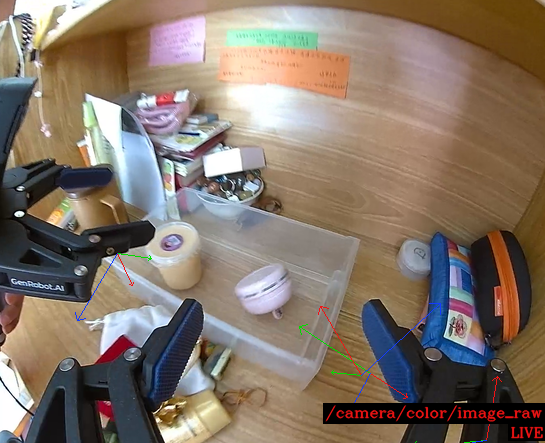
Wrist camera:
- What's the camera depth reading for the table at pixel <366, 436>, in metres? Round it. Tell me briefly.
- The table at pixel <366, 436> sits about 0.16 m away.
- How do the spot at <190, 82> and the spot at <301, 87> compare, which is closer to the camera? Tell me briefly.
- Looks like the spot at <301, 87>.
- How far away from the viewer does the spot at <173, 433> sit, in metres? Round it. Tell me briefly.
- Looks like 0.14 m.
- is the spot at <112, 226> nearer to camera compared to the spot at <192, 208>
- yep
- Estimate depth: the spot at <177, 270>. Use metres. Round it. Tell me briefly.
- About 0.26 m.
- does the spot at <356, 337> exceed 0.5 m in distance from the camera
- nope
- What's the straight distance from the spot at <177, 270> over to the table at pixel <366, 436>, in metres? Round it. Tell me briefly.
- 0.27 m or so.
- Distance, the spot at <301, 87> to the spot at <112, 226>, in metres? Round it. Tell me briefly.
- Close to 0.30 m.
